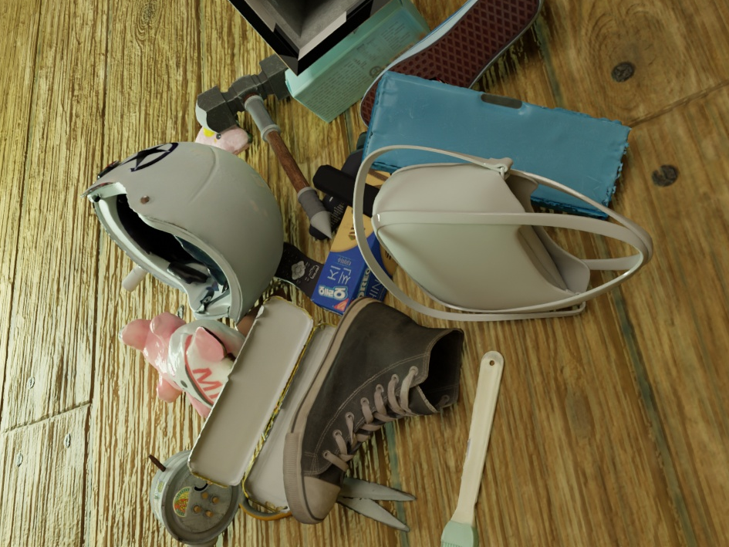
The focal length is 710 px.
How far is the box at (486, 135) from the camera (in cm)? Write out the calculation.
Opposite edges: (370, 114), (621, 172)
Physical size: about 23.5 cm
Size in pixels = sqrt((621 - 370)^2 + (172 - 114)^2) = 258 px
Distance from the camera = focal length * physical size / size in pixels = 710 * 23.5 / 258 = 64.7 cm
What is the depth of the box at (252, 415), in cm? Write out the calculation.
Opposite edges: (300, 307), (218, 485)
Physical size: about 21.0 cm
Size in pixels = sqrt((300 - 218)^2 + (485 - 307)^2) = 196 px
Distance from the camera = focal length * physical size / size in pixels = 710 * 21.0 / 196 = 76.1 cm
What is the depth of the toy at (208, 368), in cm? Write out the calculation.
Opposite edges: (121, 333), (249, 333)
Physical size: about 15.5 cm
Size in pixels = 249 - 121 = 128 px
Distance from the camera = focal length * physical size / size in pixels = 710 * 15.5 / 128 = 86.0 cm
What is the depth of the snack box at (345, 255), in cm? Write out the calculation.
Opposite edges: (370, 218), (333, 313)
Physical size: about 11.3 cm
Size in pixels = sqrt((370 - 333)^2 + (313 - 218)^2) = 102 px
Distance from the camera = focal length * physical size / size in pixels = 710 * 11.3 / 102 = 78.7 cm
